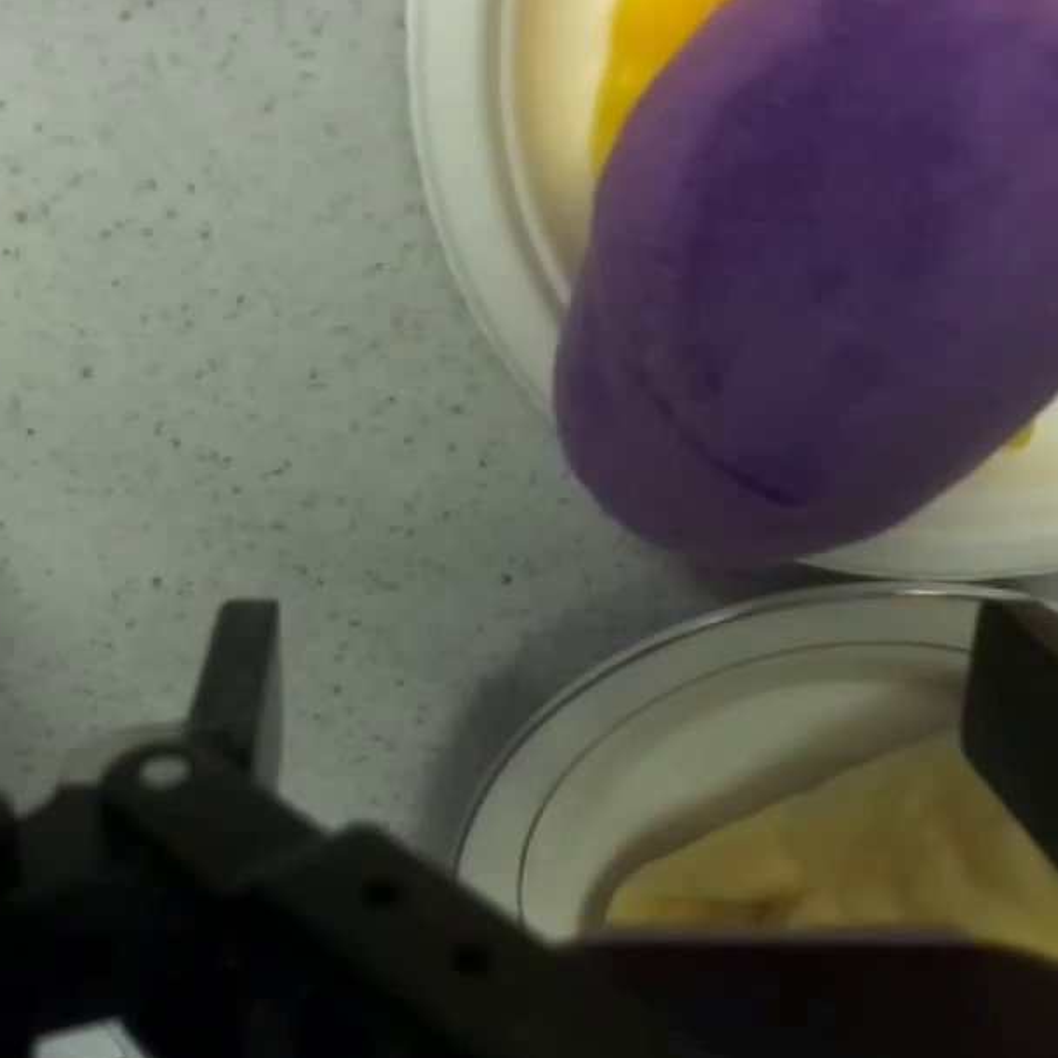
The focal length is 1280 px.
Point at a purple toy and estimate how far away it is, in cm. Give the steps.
Position in the image: (884, 176)
Endpoints: (670, 61), (1027, 418)
Apparent size = √((1027 - 670)² + (418 - 61)²) = 505 px
True size ≈ 5.4 cm
Depth = focal length × true size / apparent size = 1280 × 5.4 / 505 = 13.7 cm
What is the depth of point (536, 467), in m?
0.227
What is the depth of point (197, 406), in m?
0.225
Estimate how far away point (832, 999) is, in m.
0.090
